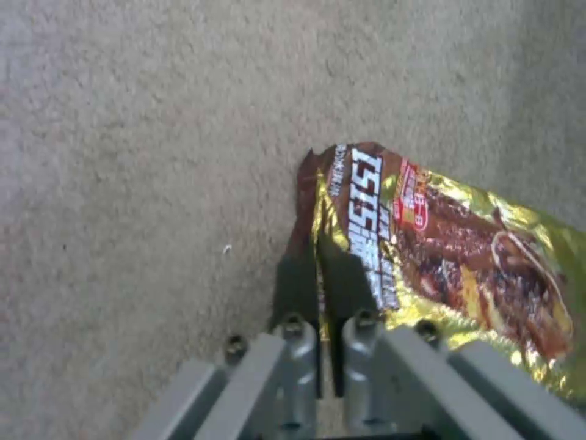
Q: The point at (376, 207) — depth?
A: 0.140 metres
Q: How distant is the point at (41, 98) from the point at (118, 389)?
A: 0.098 metres
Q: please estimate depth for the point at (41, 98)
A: 0.128 metres
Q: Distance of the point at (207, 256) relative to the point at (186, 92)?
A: 0.062 metres
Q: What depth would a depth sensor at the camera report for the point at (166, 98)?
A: 0.143 metres
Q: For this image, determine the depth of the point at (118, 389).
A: 0.112 metres
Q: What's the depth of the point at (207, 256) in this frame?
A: 0.131 metres
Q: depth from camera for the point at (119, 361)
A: 0.114 metres
